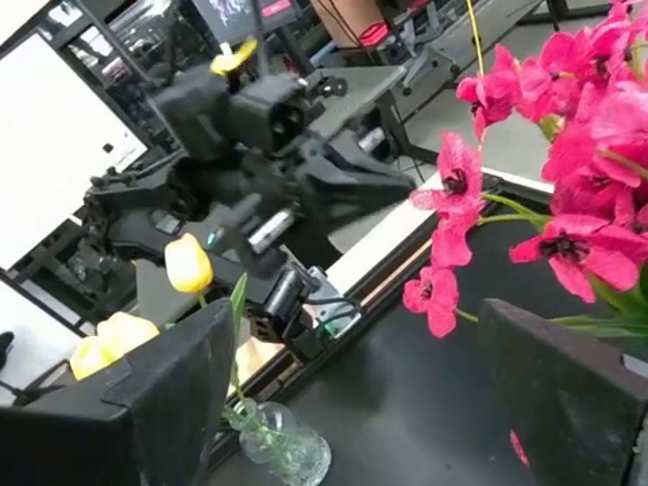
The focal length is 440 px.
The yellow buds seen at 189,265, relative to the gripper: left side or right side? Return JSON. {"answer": "left"}
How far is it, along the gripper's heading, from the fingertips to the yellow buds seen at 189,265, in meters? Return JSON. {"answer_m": 0.233}
